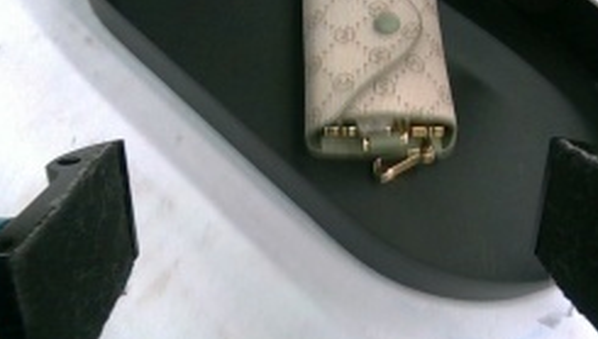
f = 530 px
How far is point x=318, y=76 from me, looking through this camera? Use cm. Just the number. 21.4
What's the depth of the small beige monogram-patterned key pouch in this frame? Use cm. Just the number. 21.5
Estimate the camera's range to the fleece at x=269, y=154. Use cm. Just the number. not in the image
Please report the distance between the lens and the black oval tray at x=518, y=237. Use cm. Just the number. 21.3
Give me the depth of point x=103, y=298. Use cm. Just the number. 9.1
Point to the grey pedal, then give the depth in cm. no grey pedal in view
